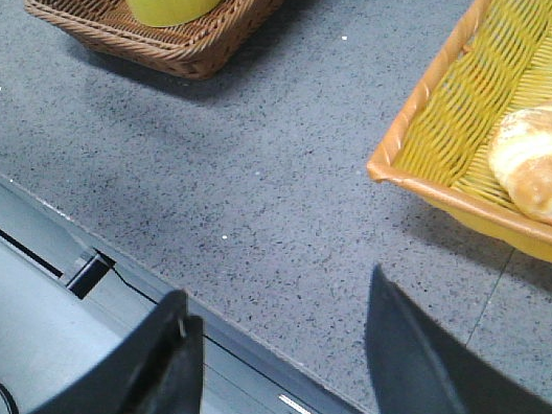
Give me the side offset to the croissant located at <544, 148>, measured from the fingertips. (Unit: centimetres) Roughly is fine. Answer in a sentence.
To be in line with the croissant located at <544, 148>, the fingertips should slide 16 centimetres to the right.

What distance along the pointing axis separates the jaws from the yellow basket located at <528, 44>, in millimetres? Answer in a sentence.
Moving straight along its axis, the tool tip reaches the level of the yellow basket located at <528, 44> after 340 millimetres.

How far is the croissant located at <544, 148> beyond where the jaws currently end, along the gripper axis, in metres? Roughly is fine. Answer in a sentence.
Along the gripper's pointing direction, the croissant located at <544, 148> lies ahead of the fingertips by 0.20 metres.

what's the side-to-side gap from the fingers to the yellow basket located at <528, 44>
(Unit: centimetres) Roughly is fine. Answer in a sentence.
The lateral move that lines the hand up with the yellow basket located at <528, 44> is 20 centimetres to the right.

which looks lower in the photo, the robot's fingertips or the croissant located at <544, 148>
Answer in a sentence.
The robot's fingertips are lower in the photo.

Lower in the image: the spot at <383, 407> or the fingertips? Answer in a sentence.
In the image, the spot at <383, 407> appears lower than the fingertips.

